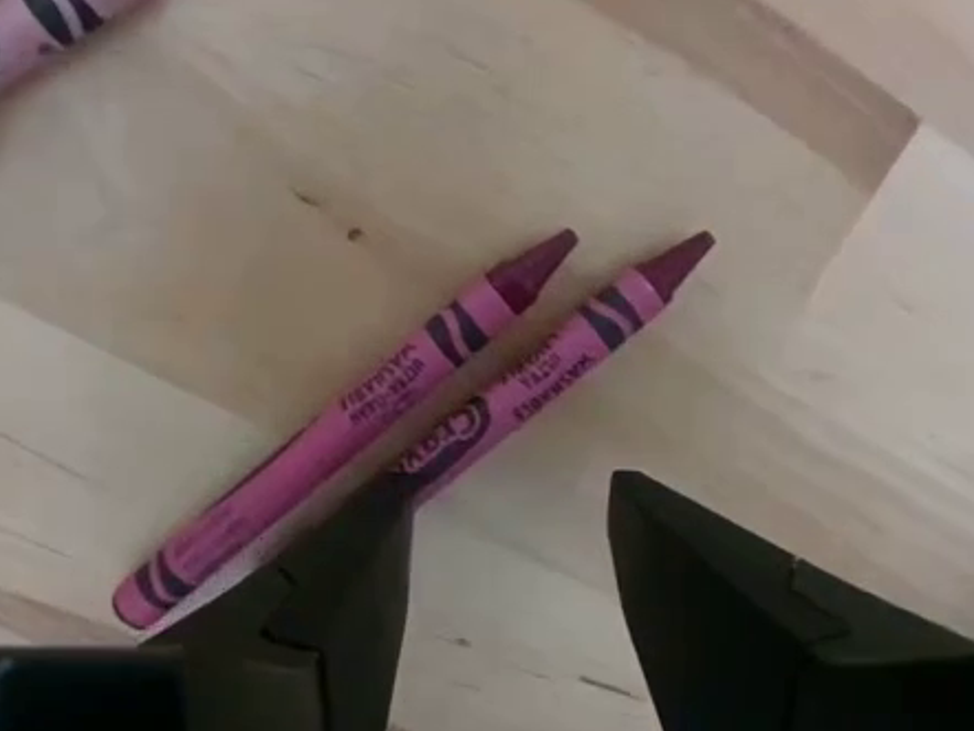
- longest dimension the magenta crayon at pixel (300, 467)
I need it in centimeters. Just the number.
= 9.4
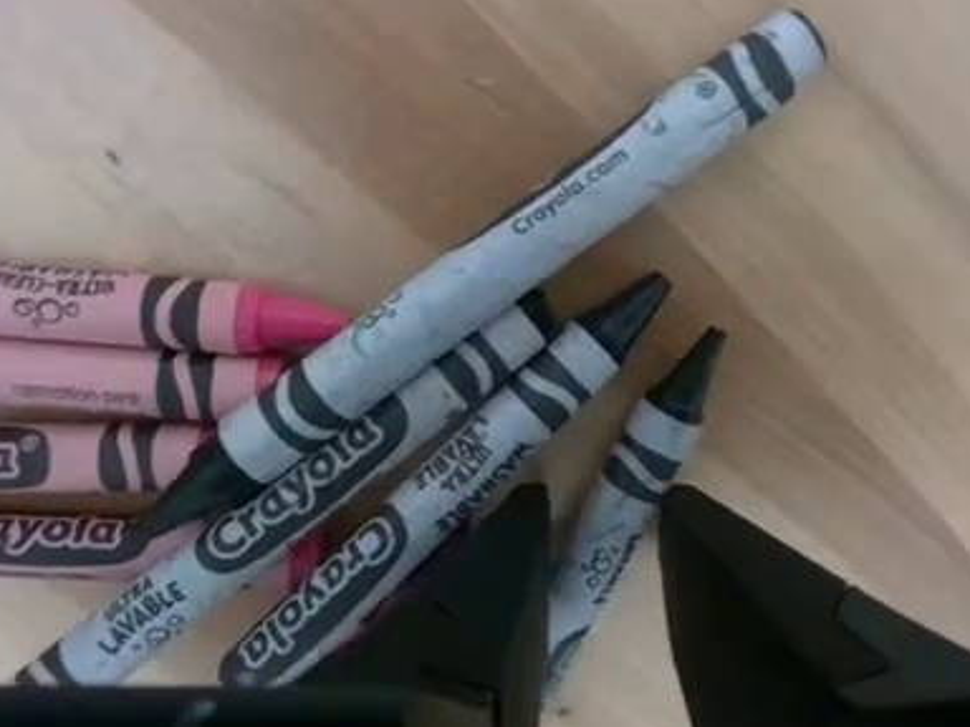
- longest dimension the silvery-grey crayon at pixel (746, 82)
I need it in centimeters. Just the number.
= 8.8
